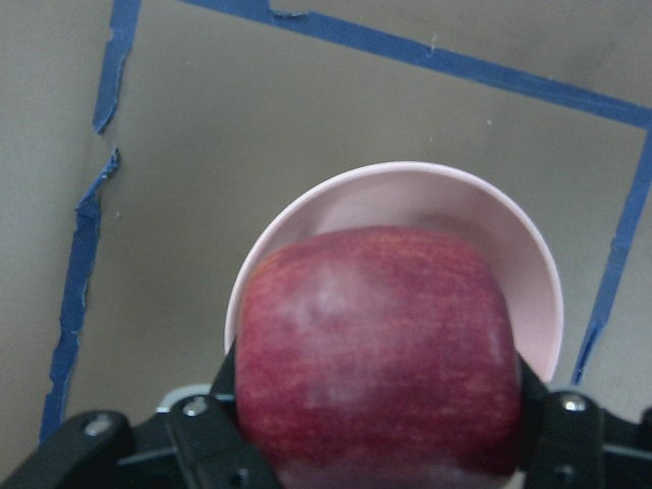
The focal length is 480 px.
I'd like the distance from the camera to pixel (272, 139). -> 8.1 in
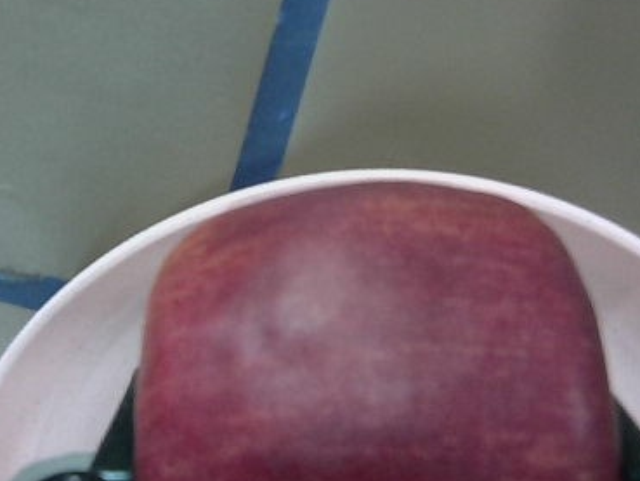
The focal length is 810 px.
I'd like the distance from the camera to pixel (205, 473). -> 4.3 in
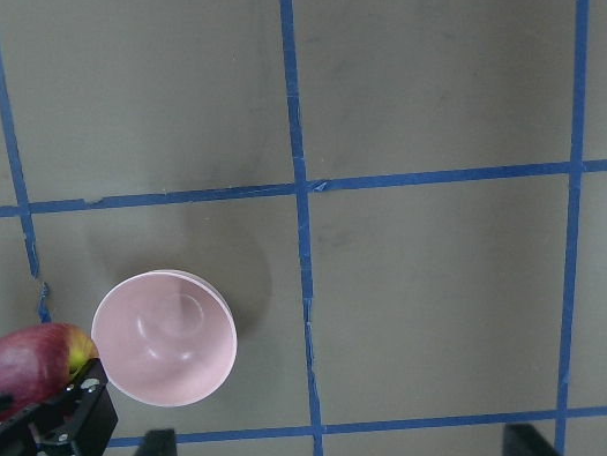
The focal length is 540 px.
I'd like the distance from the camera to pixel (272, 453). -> 20.5 in
